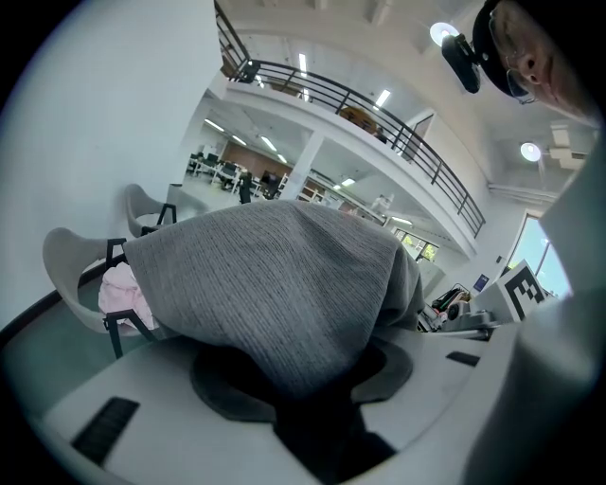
<question>Is the surface at (x=278, y=134) nearer than 7.2 feet to the camera or not? Reply YES or NO.</question>
<answer>NO</answer>
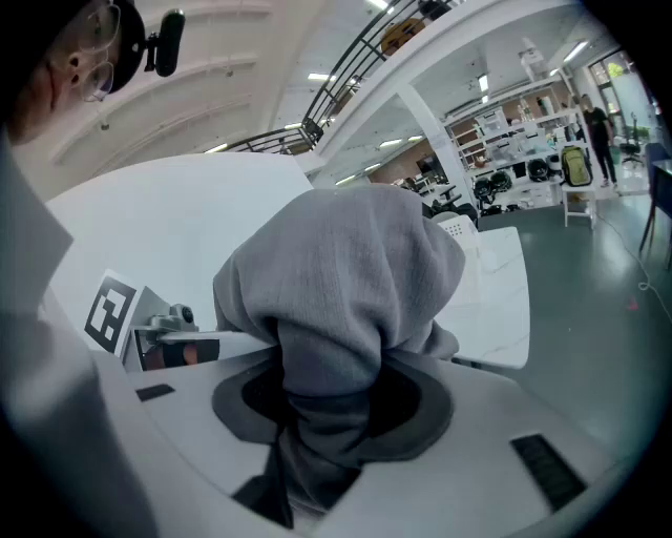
<question>Is the surface at (x=446, y=166) nearer than 10 feet to the camera or not? Reply YES or NO.</question>
<answer>YES</answer>
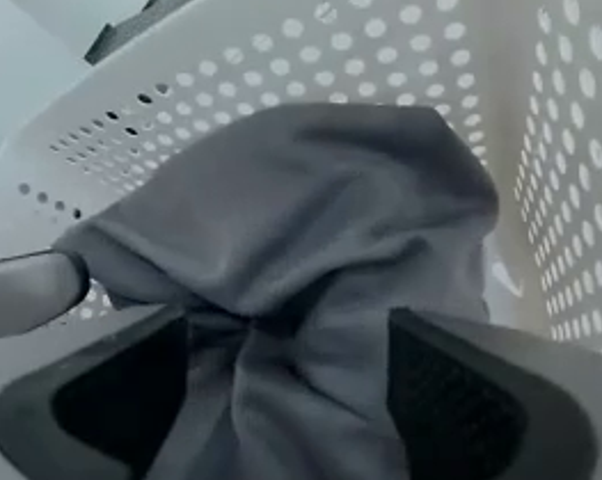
<question>Is the surface at (x=133, y=26) nearer than 7 feet to the camera or not? Reply YES or NO.</question>
<answer>NO</answer>
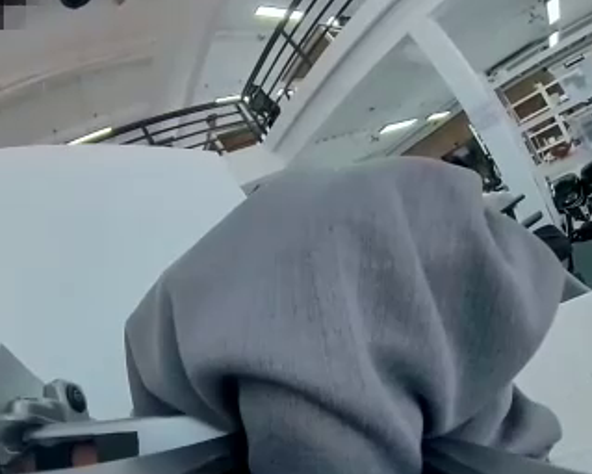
<question>Is the surface at (x=565, y=328) nearer than 0.6 feet to the camera or not? Reply YES or NO.</question>
<answer>NO</answer>
